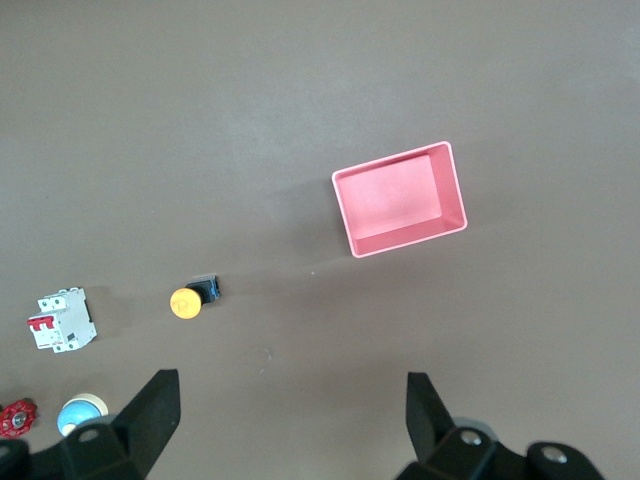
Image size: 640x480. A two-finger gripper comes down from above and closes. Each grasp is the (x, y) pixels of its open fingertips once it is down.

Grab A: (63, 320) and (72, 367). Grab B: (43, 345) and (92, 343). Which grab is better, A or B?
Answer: B

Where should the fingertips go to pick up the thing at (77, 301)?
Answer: [[44, 349], [96, 341]]

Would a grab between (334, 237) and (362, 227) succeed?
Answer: Yes

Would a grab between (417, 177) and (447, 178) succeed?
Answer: No

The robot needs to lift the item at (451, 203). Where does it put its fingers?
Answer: [[405, 223], [415, 247]]

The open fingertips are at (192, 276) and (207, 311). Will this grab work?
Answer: Yes

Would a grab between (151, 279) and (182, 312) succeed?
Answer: No

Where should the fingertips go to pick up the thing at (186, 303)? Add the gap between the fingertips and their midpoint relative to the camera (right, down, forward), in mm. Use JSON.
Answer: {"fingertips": [[177, 280], [209, 312]], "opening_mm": 58, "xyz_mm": [-166, 71, 499]}

